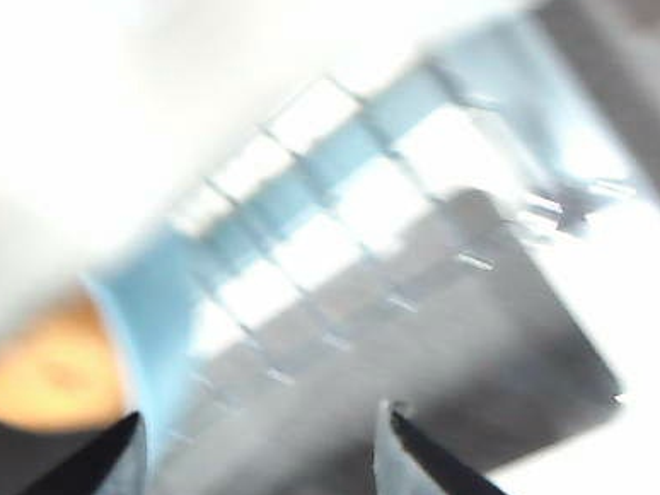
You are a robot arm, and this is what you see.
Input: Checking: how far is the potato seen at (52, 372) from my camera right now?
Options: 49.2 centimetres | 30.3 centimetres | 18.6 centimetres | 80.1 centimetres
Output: 18.6 centimetres
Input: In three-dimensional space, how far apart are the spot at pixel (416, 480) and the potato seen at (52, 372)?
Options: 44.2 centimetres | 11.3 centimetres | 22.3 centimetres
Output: 11.3 centimetres
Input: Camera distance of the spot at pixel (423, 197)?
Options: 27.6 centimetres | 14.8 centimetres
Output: 27.6 centimetres
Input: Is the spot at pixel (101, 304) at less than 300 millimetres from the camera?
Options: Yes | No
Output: Yes
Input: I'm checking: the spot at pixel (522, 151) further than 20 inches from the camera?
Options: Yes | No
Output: No
